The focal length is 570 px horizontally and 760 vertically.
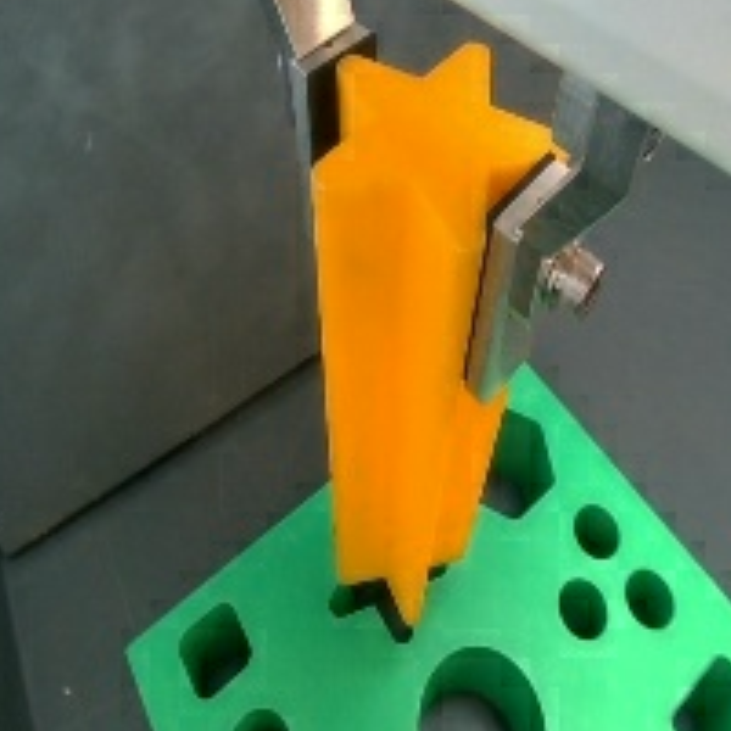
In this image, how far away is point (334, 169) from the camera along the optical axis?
0.389ft

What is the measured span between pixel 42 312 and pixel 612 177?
305 mm

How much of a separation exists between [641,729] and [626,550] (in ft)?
0.199

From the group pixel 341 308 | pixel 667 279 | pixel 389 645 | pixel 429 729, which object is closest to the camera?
pixel 341 308

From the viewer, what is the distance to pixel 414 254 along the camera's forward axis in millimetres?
122

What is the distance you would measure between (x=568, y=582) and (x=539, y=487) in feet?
0.177

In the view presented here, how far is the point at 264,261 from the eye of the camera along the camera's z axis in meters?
0.363

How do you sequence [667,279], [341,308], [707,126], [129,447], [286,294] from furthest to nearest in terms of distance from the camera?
[667,279]
[286,294]
[129,447]
[341,308]
[707,126]

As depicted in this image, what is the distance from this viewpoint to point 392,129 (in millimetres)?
123

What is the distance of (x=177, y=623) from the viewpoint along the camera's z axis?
0.251m

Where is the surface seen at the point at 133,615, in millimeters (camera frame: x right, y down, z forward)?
(-124, 100, 301)

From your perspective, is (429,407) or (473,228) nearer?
(473,228)

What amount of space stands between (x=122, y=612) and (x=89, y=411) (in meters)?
0.087

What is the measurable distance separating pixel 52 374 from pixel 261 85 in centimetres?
17.4

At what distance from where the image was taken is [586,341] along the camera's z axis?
0.391m

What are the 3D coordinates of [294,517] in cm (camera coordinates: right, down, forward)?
(-3.4, 5.5, 27.6)

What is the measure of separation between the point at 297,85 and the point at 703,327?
367mm

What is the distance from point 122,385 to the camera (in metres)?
0.332

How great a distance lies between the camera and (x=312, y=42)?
0.428ft

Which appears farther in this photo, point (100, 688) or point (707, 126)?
point (100, 688)

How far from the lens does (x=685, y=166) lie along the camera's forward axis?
1.595 ft

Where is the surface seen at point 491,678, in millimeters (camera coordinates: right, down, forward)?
(58, 107, 256)
